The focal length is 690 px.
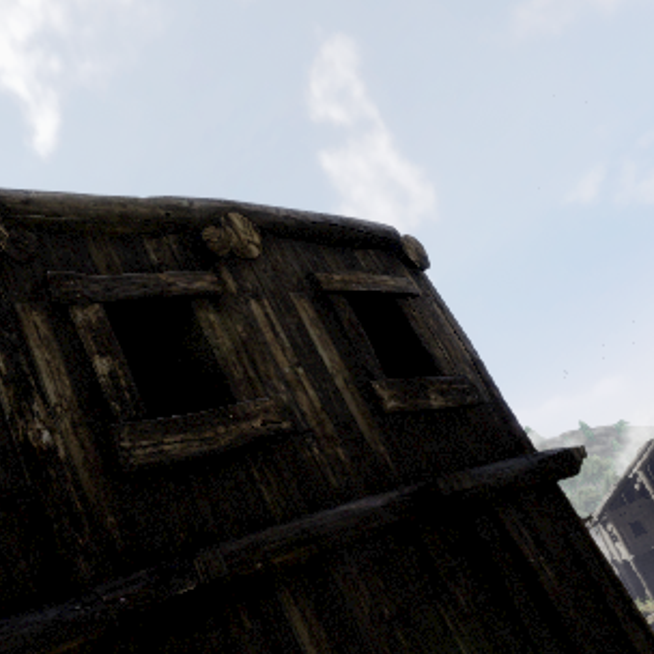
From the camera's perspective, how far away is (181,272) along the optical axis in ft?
16.7

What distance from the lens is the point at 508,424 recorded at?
660cm

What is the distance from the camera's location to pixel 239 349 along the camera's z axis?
5.07m

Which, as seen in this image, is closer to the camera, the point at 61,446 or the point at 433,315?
the point at 61,446

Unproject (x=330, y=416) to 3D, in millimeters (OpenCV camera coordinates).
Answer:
(13, 687, 5183)

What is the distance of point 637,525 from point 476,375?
157ft

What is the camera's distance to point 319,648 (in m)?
3.81

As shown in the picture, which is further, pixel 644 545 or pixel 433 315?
pixel 644 545

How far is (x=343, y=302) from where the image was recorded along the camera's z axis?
6113 mm

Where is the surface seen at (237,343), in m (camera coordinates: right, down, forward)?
(-0.67, 0.13, 5.10)

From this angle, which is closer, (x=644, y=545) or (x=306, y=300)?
(x=306, y=300)

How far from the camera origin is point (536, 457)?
6381 mm

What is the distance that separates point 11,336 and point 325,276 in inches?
113

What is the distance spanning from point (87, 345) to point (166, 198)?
177 cm

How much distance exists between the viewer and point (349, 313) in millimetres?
6074

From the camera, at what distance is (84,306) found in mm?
4408

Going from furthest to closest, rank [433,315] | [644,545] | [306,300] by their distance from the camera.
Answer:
1. [644,545]
2. [433,315]
3. [306,300]

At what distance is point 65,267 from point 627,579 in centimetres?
5065

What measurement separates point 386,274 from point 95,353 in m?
3.46

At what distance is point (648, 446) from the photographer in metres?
45.4

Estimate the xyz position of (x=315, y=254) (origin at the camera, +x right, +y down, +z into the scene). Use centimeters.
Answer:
(-13, -63, 643)

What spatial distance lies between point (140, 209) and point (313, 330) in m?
1.64

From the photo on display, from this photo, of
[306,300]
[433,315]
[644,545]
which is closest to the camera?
[306,300]
